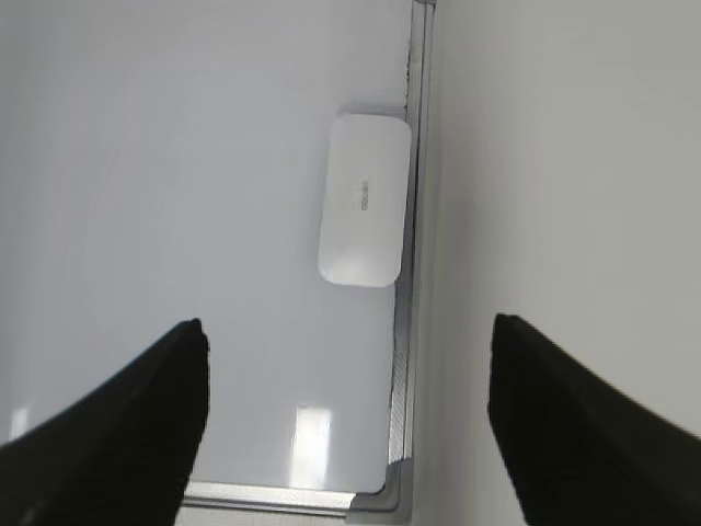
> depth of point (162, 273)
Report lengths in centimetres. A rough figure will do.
43 cm
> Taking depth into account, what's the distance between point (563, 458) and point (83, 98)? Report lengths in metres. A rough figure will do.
0.47 m
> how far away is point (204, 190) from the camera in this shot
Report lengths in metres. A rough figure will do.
0.44 m
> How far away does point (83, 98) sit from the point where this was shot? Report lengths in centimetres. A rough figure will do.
45 cm
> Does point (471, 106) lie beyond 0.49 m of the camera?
No
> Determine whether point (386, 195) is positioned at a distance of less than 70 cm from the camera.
Yes
